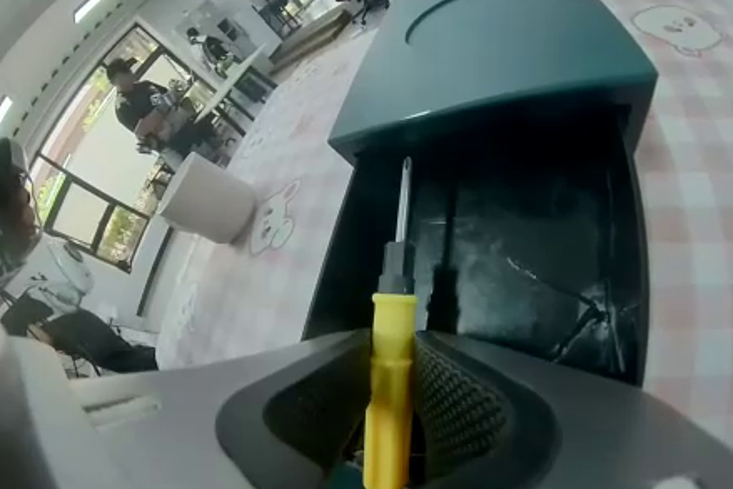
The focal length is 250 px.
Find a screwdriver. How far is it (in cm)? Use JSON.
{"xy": [389, 418], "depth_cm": 9.3}
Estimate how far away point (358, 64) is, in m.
0.34
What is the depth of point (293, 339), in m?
0.17
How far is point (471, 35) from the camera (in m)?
0.12
